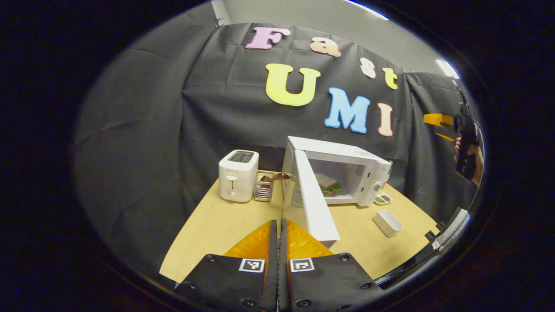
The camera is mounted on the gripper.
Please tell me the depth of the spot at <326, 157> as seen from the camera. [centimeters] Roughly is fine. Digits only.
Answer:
47
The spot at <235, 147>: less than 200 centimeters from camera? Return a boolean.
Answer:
true
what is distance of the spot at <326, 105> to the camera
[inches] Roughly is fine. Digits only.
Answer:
31
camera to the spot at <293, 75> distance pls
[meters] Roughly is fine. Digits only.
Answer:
0.72
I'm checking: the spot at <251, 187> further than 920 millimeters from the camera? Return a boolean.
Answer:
false
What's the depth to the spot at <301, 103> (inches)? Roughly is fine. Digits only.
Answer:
30
